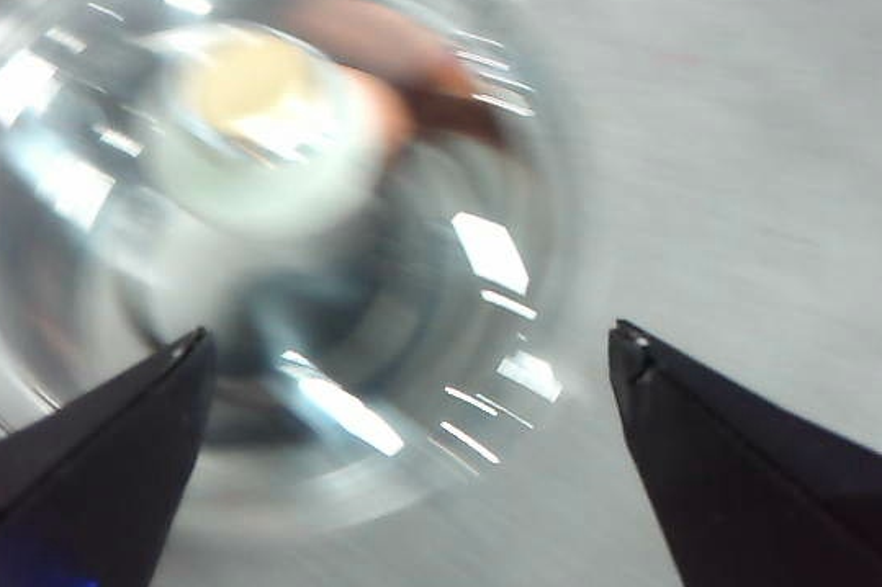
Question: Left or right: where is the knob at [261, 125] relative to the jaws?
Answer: left

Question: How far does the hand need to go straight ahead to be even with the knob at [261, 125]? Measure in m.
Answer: 0.101 m

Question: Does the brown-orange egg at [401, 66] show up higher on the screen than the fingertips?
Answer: yes

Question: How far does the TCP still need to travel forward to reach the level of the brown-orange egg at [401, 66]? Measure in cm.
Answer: 23.0 cm

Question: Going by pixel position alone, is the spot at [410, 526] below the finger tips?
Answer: yes

